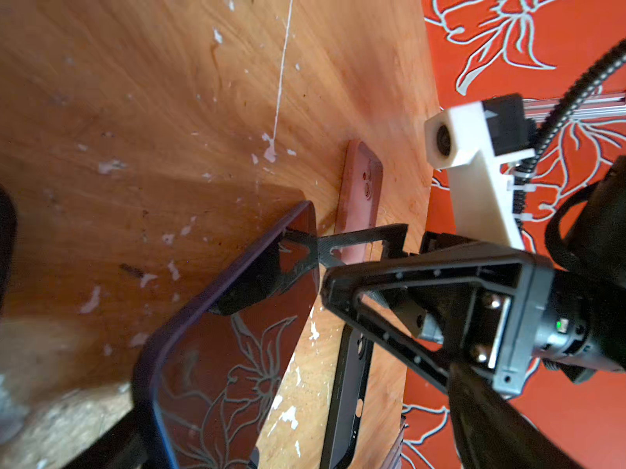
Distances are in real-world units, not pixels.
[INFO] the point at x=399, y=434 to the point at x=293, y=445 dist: 0.50 m
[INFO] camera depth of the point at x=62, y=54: 0.08 m
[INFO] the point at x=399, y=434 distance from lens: 0.60 m
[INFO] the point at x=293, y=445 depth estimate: 0.22 m
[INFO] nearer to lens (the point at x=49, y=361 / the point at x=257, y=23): the point at x=49, y=361
